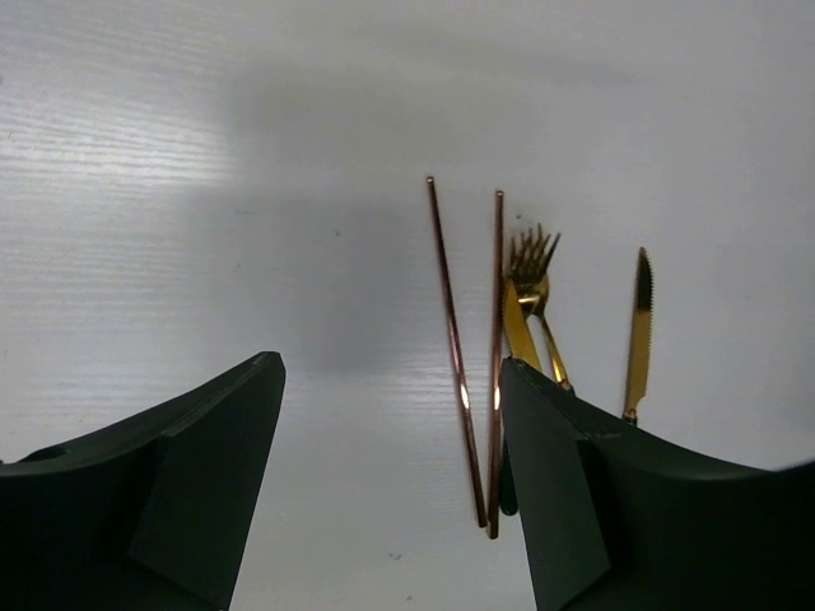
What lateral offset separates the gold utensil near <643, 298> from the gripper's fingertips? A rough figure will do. Probably 16cm right.
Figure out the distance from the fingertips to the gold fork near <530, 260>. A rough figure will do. 16cm, roughly.
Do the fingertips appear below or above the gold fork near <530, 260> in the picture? In the picture, the fingertips are below the gold fork near <530, 260>.
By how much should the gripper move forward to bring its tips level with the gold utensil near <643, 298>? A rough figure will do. 13cm along the approach axis.
